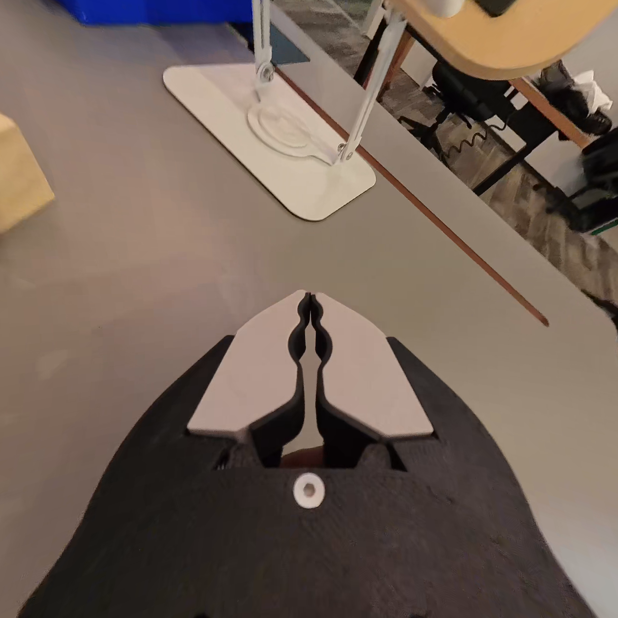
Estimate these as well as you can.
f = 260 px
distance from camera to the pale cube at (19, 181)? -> Roughly 5.9 inches.
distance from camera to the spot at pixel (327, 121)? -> Roughly 14.4 inches.
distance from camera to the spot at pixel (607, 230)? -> Roughly 132.3 inches.
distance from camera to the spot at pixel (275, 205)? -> Roughly 10.1 inches.
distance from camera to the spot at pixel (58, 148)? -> Roughly 7.6 inches.
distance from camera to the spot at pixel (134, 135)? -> Roughly 8.9 inches.
